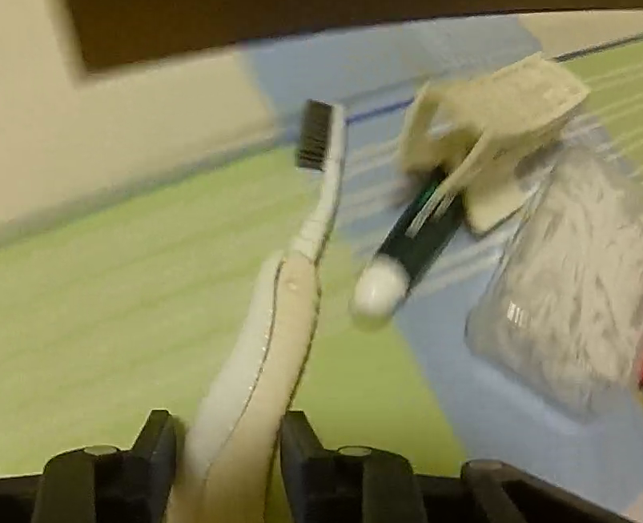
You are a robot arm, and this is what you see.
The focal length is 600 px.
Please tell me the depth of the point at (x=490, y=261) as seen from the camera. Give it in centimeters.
20.8

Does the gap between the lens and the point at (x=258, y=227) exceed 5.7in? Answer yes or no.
Yes.

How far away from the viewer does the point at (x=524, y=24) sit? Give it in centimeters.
27.6

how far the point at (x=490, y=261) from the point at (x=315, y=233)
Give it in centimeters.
6.4

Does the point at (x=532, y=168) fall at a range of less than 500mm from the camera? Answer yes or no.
Yes.

